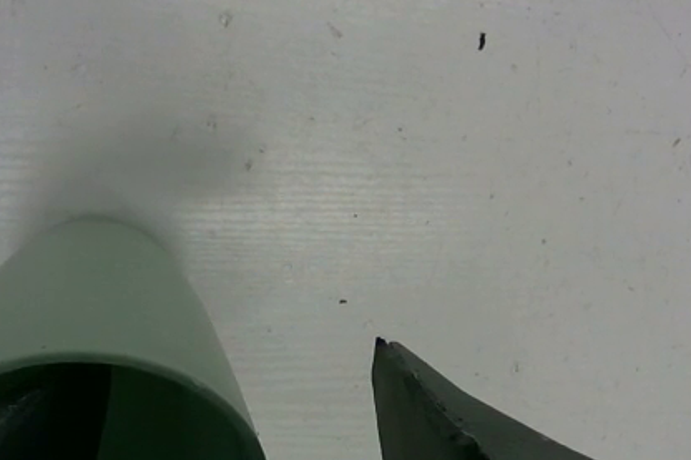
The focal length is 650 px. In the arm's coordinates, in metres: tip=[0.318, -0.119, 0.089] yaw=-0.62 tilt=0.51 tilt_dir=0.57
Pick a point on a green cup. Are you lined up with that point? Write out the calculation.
Green cup: at (92, 293)
Spot straight below the gripper: (197, 263)
Offset right in the image ≈ -0.030 m
Offset up in the image ≈ 0.022 m (as if seen from straight overhead; perspective puts the point's pixel below the landing spot)
Image right, in the arm's axes = (cos(yaw), sin(yaw)) = (cos(-0.62), sin(-0.62)) = (0.814, -0.581)
Image up, in the arm's axes = (-sin(yaw), cos(yaw)) = (0.581, 0.814)
Move = offset right · image right + offset up · image up = -0.030 · (0.814, -0.581) + 0.022 · (0.581, 0.814) = (-0.012, 0.035) m
Target = tip + move = (0.318, -0.119) + (-0.012, 0.035) = (0.306, -0.084) m
Length of the move = √((-0.012)² + 0.035²) = 0.037 m
Lined up (within 0.02 m)? 0.037 ≥ 0.02, so no
